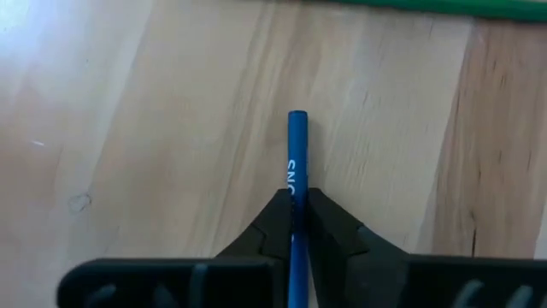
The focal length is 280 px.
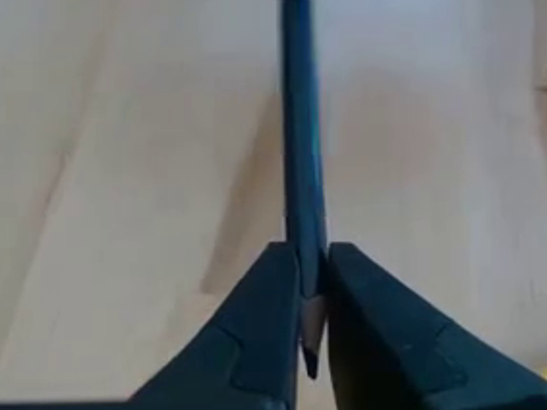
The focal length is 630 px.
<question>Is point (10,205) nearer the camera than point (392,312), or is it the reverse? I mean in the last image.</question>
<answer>Point (392,312).</answer>
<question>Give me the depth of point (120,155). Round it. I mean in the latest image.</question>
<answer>20 centimeters.</answer>
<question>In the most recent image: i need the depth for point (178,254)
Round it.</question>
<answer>19 centimeters.</answer>
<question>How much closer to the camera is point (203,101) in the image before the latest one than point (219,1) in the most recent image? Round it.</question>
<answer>12 centimeters.</answer>
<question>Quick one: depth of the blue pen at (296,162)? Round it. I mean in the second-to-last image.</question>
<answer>10 centimeters.</answer>
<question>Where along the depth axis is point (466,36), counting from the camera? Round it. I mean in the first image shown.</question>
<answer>11 centimeters.</answer>
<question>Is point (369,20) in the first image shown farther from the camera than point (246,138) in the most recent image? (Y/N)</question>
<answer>N.</answer>
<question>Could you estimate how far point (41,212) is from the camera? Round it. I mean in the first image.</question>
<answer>11 centimeters.</answer>
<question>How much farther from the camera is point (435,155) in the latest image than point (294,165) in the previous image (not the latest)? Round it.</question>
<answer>11 centimeters.</answer>
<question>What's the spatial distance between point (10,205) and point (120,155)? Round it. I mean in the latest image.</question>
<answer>4 centimeters.</answer>
